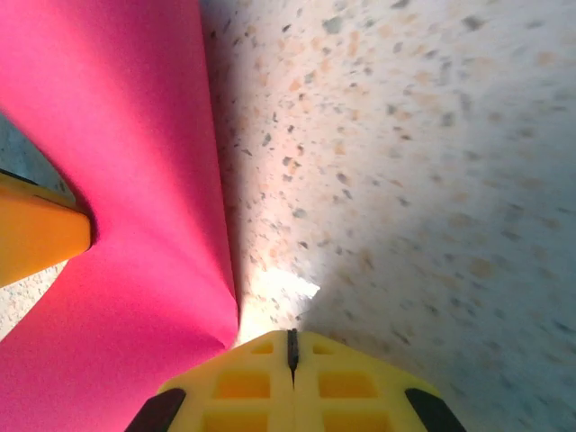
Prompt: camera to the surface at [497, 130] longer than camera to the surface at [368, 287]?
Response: no

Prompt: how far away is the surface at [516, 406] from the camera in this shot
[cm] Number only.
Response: 7.0

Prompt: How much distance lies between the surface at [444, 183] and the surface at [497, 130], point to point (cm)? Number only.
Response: 1.3

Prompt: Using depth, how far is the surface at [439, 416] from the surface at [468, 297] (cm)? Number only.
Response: 2.6

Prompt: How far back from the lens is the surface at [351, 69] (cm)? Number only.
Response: 7.5

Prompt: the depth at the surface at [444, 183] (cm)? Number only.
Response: 7.0

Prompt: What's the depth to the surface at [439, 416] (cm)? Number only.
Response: 5.5

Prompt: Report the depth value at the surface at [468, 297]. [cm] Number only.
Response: 7.1

